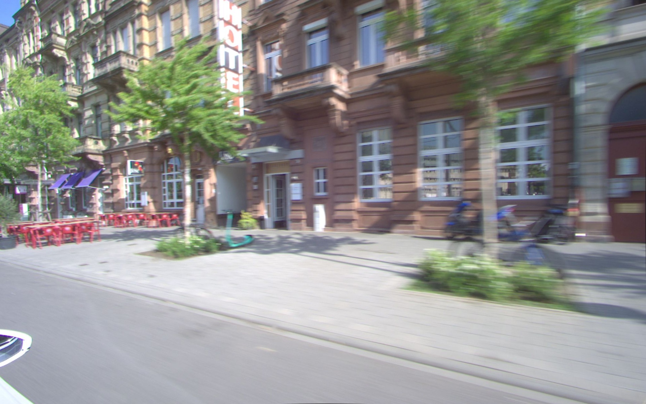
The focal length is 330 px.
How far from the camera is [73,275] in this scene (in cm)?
734

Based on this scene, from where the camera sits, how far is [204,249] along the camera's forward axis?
10.1 m

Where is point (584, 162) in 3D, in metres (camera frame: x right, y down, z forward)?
(6.93, -1.17, 8.75)

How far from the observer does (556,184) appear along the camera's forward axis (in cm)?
909

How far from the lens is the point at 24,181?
1001 inches

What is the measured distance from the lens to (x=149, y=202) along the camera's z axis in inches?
753

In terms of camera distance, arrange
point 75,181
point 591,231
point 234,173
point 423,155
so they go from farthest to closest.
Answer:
point 75,181, point 234,173, point 423,155, point 591,231

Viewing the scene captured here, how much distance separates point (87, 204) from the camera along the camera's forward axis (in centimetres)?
2496

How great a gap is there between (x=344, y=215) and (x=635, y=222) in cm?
831

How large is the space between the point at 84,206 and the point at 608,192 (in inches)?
1178

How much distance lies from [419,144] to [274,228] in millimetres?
7367

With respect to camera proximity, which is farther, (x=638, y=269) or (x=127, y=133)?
(x=127, y=133)

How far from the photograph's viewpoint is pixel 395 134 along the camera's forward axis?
11458 millimetres

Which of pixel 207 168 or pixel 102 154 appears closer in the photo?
pixel 207 168

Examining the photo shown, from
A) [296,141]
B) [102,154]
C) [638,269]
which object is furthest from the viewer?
[102,154]

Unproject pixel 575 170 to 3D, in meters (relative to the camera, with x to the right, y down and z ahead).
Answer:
(6.70, -0.96, 8.80)

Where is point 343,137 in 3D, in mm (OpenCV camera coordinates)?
(770, -2557, 12525)

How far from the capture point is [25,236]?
13346 mm

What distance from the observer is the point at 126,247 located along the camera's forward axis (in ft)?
36.4

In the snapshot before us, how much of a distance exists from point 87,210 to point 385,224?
2297 cm

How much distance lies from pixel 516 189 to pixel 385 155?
4.49 m

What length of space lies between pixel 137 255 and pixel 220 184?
8.04m

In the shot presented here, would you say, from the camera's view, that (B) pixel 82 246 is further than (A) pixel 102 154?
No
